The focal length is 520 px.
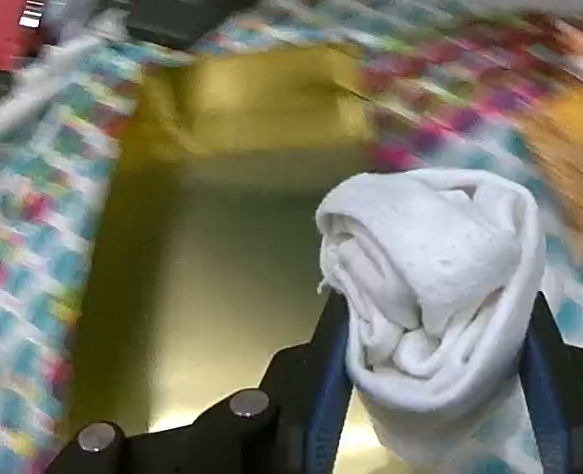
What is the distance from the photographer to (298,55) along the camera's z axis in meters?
0.324

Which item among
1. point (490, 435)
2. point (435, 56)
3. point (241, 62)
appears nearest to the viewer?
point (490, 435)

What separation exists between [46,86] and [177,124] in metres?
0.172

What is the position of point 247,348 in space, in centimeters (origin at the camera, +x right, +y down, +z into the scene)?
(-2.5, 5.8, 26.6)

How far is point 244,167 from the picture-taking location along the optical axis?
336mm

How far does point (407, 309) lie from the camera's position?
0.098 meters

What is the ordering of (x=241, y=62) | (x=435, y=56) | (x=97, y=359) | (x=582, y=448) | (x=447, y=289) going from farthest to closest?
(x=435, y=56)
(x=241, y=62)
(x=97, y=359)
(x=447, y=289)
(x=582, y=448)

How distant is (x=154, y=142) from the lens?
0.348 metres

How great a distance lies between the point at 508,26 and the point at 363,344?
0.368 m

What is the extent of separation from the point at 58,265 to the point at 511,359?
30.8 cm

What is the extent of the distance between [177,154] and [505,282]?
0.293 m

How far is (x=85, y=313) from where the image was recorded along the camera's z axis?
24.7 centimetres

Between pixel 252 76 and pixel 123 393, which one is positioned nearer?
pixel 123 393

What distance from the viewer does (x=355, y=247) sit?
0.108 m

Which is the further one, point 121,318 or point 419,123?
point 419,123

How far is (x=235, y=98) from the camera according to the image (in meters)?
0.352

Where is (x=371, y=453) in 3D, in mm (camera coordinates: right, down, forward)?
(32, 101, 225)

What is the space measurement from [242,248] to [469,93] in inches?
7.44

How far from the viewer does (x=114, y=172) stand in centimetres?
29.4

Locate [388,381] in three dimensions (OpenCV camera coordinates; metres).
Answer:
(0.018, 0.029, 0.101)

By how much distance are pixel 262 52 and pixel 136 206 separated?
126 millimetres

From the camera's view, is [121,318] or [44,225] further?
[44,225]

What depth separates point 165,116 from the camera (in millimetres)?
354
